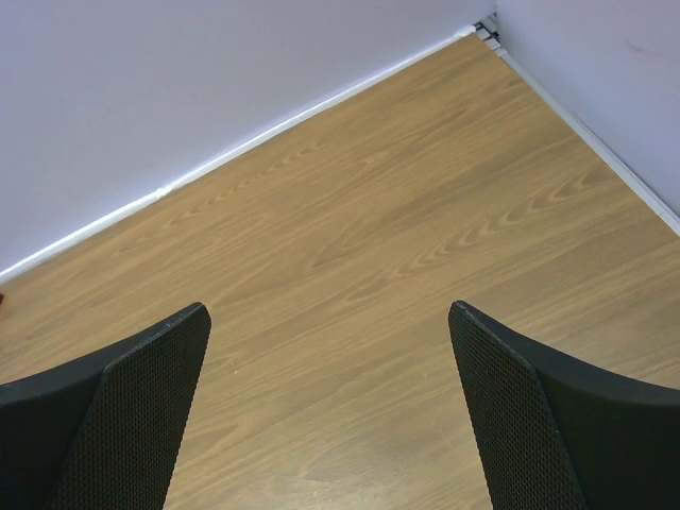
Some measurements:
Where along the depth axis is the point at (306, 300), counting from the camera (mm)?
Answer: 447
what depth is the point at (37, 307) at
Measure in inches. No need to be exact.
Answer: 24
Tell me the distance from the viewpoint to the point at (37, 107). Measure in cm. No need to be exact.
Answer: 52
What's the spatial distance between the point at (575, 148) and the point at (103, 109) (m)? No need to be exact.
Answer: 0.57
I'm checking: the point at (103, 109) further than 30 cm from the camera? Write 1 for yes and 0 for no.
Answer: 1
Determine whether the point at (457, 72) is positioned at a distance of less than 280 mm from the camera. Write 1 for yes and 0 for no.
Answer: 0
